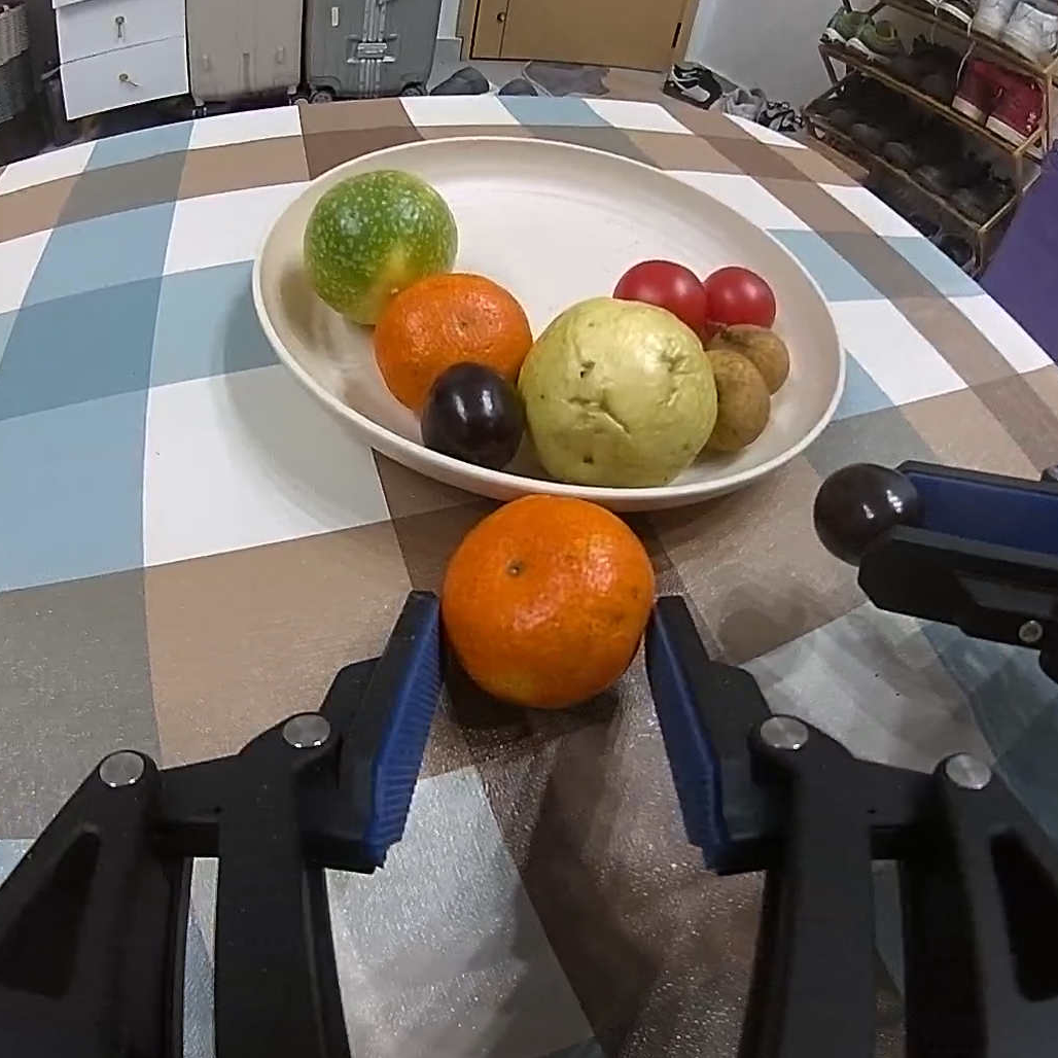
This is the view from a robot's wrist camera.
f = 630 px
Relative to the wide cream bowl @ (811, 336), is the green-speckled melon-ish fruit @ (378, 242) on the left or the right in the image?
Left.

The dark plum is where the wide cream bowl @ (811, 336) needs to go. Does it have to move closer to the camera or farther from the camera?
Closer.

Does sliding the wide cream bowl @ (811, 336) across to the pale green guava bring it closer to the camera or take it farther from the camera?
Closer.

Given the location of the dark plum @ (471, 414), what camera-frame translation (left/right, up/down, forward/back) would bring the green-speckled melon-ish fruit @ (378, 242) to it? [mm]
Right: 34 mm, down: 56 mm, back: 30 mm.

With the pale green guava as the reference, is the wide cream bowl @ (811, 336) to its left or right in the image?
Right.

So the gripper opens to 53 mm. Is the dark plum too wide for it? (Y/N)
N.

